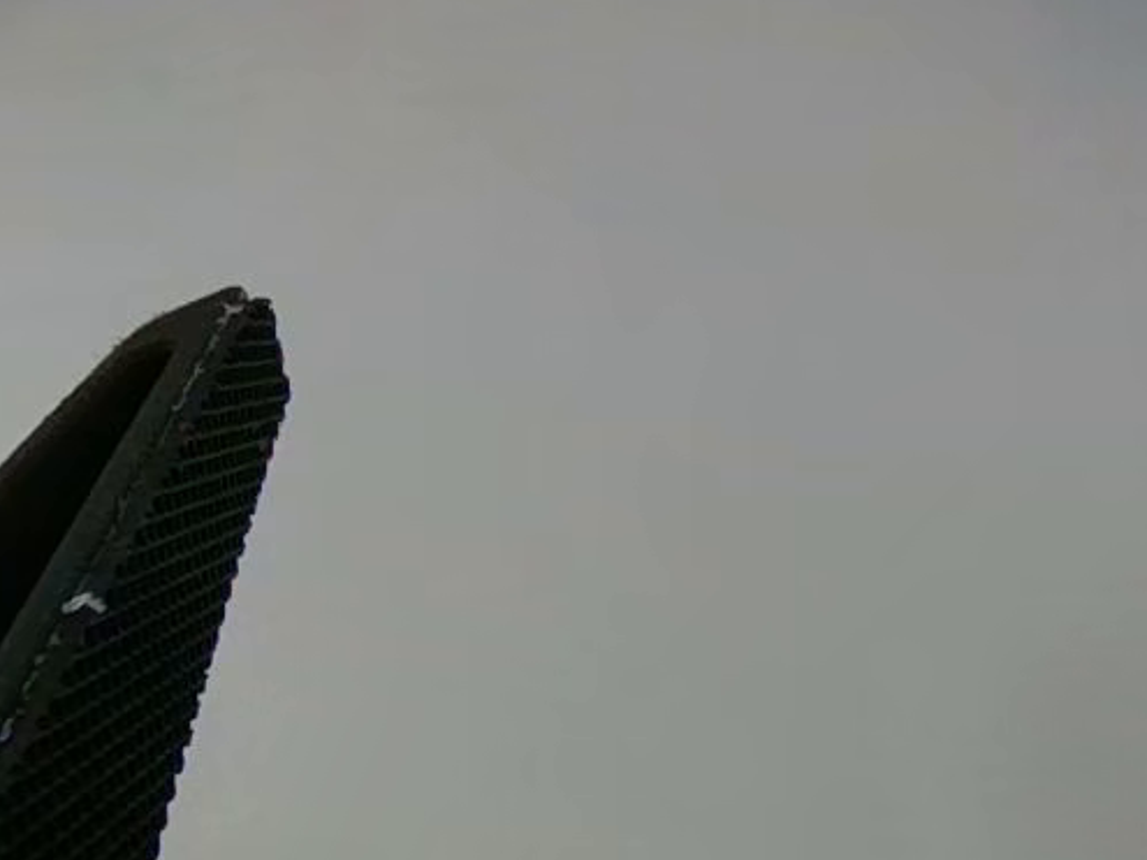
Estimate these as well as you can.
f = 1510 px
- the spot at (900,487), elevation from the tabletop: 0.0 cm
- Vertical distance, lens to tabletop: 21.6 cm
